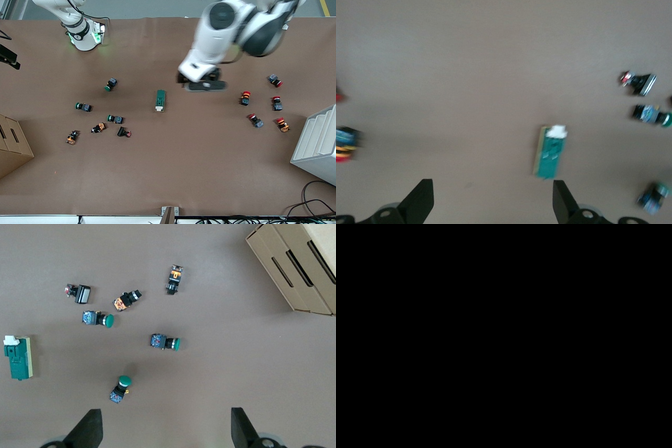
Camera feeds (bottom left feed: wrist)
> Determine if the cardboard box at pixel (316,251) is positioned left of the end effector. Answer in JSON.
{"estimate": false}
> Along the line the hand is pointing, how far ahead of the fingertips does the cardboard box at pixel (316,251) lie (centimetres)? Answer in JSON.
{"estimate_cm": 21.2}
